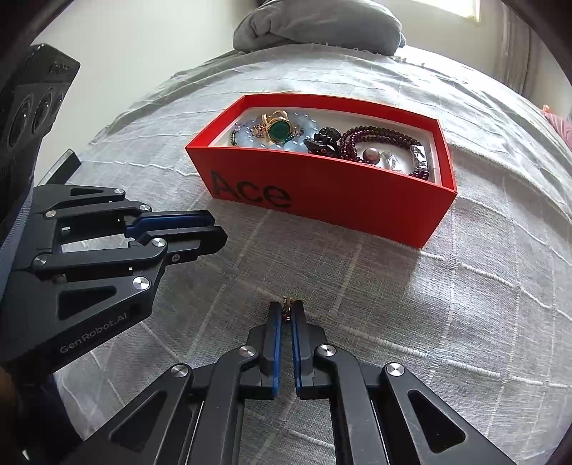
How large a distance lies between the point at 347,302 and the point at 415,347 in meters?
0.051

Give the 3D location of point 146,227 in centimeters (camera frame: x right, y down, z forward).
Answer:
(-8.0, -1.4, 10.6)

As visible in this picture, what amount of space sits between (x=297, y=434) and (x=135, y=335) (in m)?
0.135

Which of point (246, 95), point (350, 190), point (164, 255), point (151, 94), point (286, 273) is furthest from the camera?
point (151, 94)

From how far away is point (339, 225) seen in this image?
0.151m

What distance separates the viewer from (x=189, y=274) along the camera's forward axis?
5.92 inches

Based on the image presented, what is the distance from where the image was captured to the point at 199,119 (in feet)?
0.922

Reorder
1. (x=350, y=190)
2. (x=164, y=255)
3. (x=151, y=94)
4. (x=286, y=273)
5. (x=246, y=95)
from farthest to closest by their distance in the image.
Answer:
1. (x=151, y=94)
2. (x=246, y=95)
3. (x=286, y=273)
4. (x=350, y=190)
5. (x=164, y=255)

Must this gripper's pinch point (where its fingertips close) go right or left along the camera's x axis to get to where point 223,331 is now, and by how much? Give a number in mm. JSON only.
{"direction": "left", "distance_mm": 40}

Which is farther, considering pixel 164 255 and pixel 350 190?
pixel 350 190

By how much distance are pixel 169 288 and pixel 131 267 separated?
0.077 m

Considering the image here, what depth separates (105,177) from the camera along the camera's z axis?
266mm

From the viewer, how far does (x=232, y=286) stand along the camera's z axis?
140 mm

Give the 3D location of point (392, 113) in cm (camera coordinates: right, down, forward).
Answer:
(8.4, -11.1, 13.8)

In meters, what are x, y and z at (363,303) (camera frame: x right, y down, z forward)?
(0.045, 0.031, 0.123)

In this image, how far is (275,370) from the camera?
2.88 inches

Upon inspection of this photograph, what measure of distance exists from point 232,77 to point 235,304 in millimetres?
504

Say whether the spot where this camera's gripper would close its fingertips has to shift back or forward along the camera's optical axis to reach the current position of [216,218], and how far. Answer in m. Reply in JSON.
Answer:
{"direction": "forward", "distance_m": 0.043}

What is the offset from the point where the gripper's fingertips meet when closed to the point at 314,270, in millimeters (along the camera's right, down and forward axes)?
(16, -25, 7)

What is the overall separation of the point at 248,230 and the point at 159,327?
0.098 m

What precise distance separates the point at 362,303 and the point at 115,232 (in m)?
0.156

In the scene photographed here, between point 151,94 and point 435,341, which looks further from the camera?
point 151,94

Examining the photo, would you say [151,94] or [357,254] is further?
[151,94]

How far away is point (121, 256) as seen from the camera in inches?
2.93

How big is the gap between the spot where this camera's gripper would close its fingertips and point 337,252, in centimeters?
4.9

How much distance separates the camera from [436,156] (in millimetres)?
118

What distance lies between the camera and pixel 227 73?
392 mm
